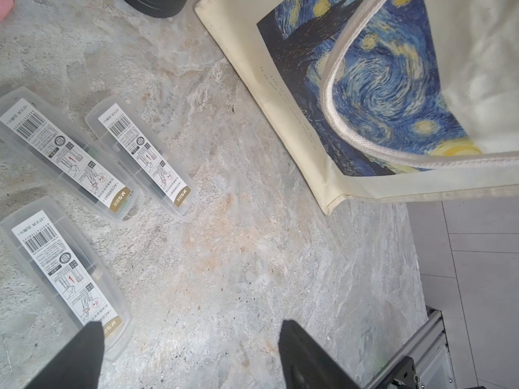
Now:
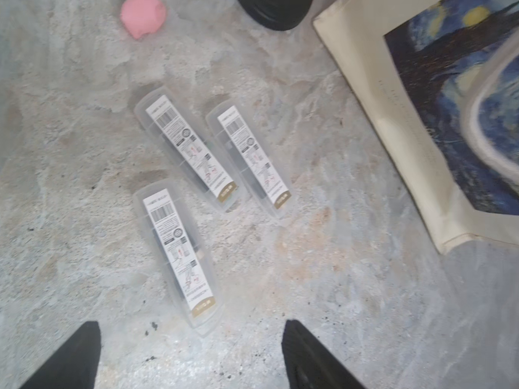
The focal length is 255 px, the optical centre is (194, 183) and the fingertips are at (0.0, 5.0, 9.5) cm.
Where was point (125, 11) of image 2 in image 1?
out of view
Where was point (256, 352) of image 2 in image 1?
[176, 353]
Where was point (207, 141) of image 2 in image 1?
[89, 147]
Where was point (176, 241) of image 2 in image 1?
[64, 267]
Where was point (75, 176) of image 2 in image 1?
out of view
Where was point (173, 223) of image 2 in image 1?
[57, 248]
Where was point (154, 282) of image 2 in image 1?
[46, 319]
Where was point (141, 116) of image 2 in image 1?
out of view
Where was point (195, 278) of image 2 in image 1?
[93, 302]
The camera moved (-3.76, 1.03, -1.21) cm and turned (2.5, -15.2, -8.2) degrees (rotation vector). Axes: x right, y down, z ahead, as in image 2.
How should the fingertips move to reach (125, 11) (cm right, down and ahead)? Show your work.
In image 1: out of view, so can't triangulate
Estimated depth: about 23.6 cm
Right of the camera: about -6.4 cm
Down from the camera: about -14.9 cm
Offset = (right, down, depth) - fingertips = (-6.4, -14.9, 23.6) - (0.0, 5.0, 9.5) = (-6.4, -19.9, 14.1) cm
Between the fingers? no
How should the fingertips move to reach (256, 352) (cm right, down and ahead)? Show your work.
In image 1: (176, 353)
Lens distortion: small
Corrected for the turn = (176, 353) rotated by (-2.5, 15.2, 8.2) degrees = (219, 371)
Parallax in x = 219 - 256 = -37 px
Pixels from centre = 219 - 194 = 25 px
Depth = (focal length * move right - pixels from centre * move ahead) / parallax = (255 * (-3.76) - 25 * (-1.21)) / (-37) = (-958.8 - (-30.25)) / (-37) = -928.55 / (-37) = 25.1 cm
Right of the camera: about 6.2 cm
Down from the camera: about 15.5 cm
Offset = (right, down, depth) - fingertips = (6.2, 15.5, 25.1) - (0.0, 5.0, 9.5) = (6.2, 10.5, 15.6) cm
Between the fingers? no
